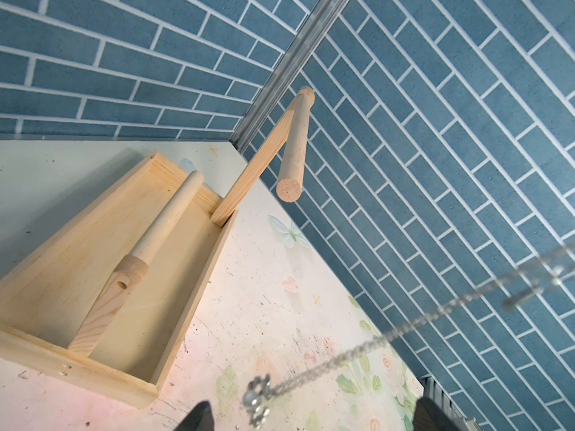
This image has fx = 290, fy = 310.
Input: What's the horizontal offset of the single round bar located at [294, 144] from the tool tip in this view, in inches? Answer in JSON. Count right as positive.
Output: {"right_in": -0.7}
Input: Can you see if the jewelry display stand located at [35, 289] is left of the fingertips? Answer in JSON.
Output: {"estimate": true}
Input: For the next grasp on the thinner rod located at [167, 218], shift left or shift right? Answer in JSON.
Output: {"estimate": "left"}
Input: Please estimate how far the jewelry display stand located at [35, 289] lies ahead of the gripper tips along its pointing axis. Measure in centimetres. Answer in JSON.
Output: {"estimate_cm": 15.8}
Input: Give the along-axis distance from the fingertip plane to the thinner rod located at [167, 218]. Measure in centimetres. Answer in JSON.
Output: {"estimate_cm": 15.4}
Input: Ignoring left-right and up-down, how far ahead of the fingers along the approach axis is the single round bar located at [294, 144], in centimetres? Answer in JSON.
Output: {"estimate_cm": 18.6}
